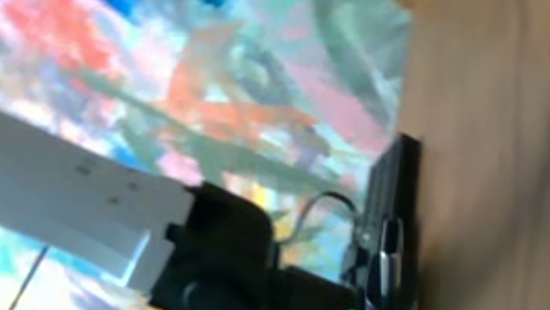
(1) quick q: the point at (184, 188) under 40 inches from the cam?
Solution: yes
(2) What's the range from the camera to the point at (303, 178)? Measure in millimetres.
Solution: about 1178 millimetres
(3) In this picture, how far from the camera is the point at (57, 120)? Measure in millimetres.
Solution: about 1233 millimetres
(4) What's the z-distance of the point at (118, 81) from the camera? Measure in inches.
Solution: about 44.4 inches
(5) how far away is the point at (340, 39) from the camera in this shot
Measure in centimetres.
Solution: about 94.1 centimetres
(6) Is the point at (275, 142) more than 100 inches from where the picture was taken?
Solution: no
